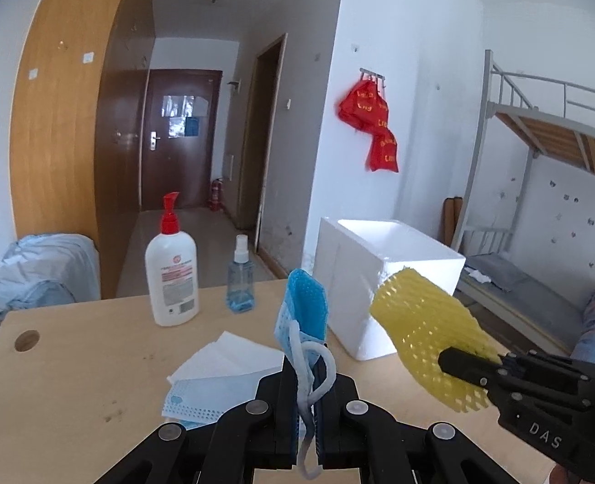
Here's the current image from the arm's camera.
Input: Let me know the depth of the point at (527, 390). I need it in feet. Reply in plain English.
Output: I'd say 0.3 feet.
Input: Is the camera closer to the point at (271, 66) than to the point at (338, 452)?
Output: No.
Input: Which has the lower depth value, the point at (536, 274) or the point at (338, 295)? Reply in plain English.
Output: Closer: the point at (338, 295)
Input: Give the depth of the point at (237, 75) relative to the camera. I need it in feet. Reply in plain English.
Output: The point at (237, 75) sits about 10.7 feet away.
